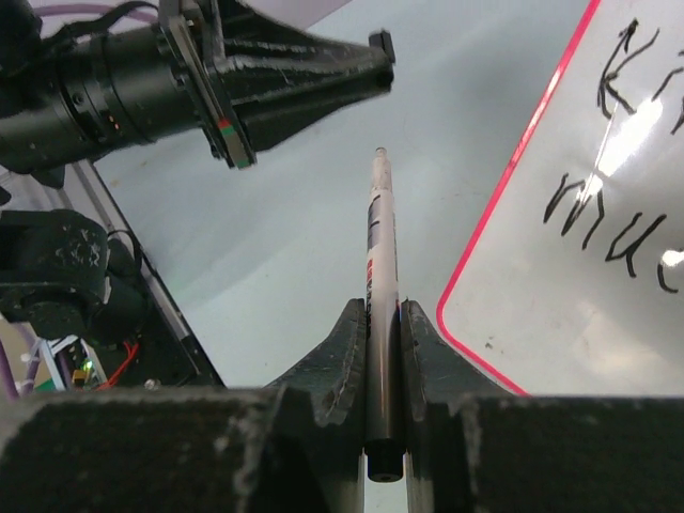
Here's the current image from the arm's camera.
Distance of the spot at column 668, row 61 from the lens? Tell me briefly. About 24.2cm from the camera.
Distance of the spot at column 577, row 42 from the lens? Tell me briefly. About 27.1cm from the camera.
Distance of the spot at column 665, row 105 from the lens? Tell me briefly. About 24.7cm from the camera.
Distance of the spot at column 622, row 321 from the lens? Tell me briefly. About 28.5cm from the camera.
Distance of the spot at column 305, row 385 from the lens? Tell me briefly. About 8.2cm from the camera.
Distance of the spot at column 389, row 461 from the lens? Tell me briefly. About 9.8cm from the camera.
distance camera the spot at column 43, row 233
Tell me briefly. About 37.0cm.
